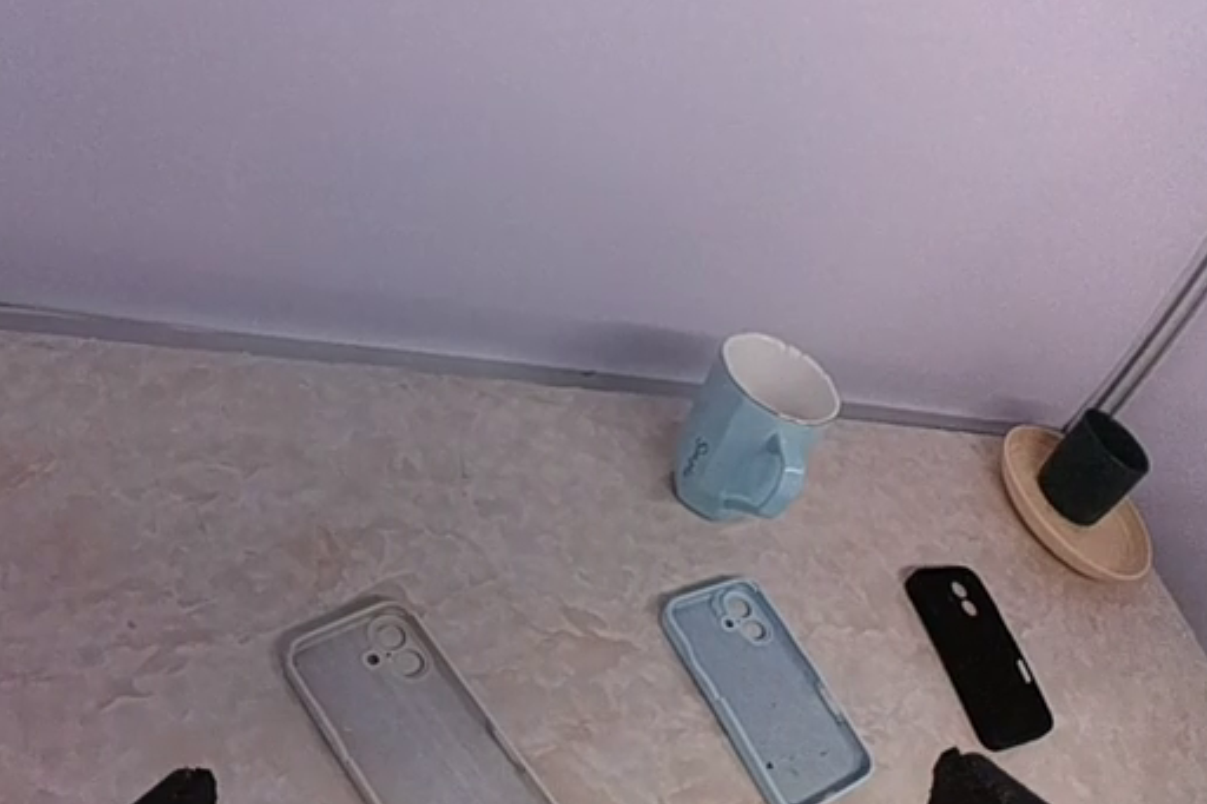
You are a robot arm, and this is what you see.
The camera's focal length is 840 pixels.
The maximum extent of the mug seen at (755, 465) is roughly 4.9 inches.
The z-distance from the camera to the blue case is 17.3 inches.
